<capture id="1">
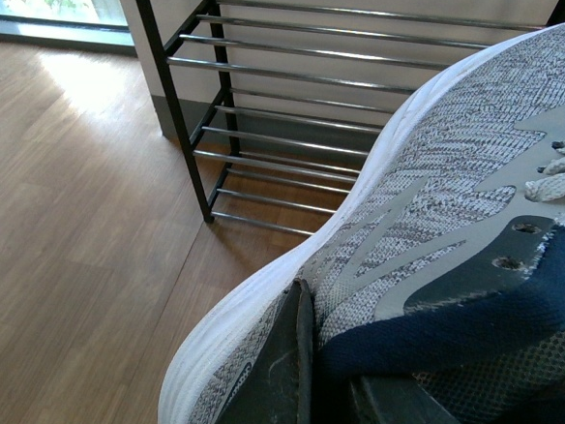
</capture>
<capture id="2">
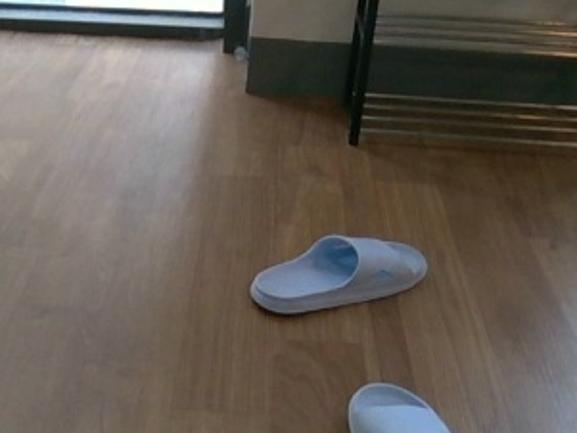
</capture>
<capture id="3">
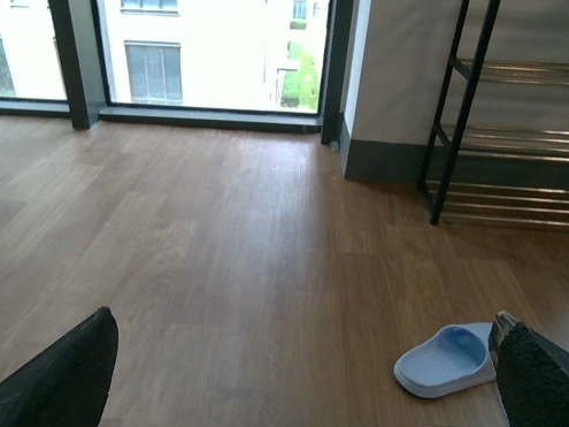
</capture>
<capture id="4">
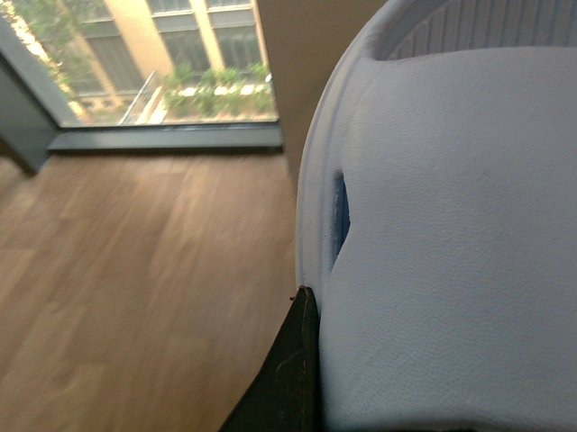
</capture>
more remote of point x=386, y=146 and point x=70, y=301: point x=70, y=301
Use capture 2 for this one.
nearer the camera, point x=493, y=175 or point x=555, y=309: point x=555, y=309
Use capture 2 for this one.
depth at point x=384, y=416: 73.2 cm
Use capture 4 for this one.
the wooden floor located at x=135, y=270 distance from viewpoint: 83.1 cm
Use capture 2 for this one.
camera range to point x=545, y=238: 112.7 cm
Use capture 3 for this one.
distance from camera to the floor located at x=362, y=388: 69.4 cm
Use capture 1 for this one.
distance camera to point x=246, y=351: 10.1 cm
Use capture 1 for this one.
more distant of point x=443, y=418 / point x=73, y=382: point x=73, y=382
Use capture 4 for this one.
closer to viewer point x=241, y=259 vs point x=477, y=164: point x=477, y=164
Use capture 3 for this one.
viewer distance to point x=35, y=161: 129.6 cm
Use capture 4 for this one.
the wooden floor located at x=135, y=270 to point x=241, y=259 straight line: 25.4 cm
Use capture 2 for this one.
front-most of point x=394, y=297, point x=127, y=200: point x=394, y=297
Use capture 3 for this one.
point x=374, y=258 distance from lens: 97.2 cm
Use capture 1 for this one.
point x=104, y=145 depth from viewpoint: 96.5 cm
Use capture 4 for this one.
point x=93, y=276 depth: 84.4 cm
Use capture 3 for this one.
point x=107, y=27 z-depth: 165.8 cm
